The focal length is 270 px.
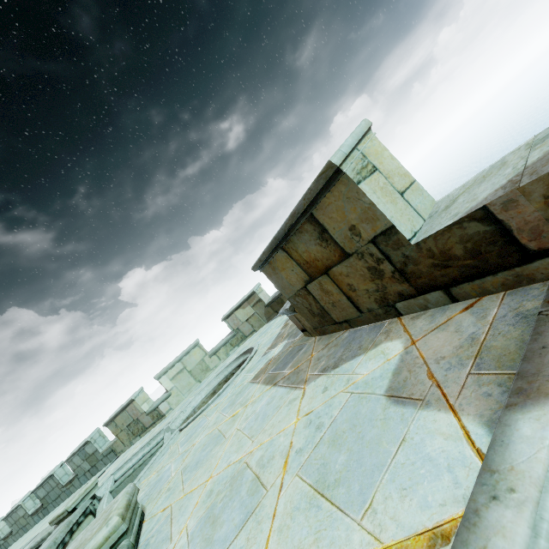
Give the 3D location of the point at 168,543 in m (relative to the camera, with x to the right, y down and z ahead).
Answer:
(-0.91, 2.31, 2.36)

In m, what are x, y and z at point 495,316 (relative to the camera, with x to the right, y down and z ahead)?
(1.34, 0.26, 1.67)

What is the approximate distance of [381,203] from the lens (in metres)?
2.10

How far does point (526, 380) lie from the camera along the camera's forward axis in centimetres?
109

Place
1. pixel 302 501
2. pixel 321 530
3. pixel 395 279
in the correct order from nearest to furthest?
pixel 321 530 → pixel 302 501 → pixel 395 279

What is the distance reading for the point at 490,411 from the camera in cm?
120

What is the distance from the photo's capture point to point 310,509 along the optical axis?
4.92ft

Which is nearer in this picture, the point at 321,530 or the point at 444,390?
the point at 321,530

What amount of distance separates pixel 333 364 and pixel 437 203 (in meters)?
1.81

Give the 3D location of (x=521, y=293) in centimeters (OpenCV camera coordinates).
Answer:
(150, 12, 166)

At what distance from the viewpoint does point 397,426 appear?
1.53m

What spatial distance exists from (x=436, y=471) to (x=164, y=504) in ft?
11.0

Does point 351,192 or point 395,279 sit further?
point 395,279

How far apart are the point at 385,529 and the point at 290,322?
245 inches

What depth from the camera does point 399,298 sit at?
2.50 metres

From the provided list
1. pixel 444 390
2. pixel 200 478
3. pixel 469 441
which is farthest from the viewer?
pixel 200 478

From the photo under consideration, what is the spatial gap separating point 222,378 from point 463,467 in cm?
906

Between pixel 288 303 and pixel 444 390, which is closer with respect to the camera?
pixel 444 390

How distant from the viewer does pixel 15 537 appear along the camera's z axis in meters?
15.1

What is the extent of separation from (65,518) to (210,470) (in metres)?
7.57

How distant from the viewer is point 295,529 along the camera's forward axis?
4.80 ft

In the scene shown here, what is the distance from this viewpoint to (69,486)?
13.0 meters

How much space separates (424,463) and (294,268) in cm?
243
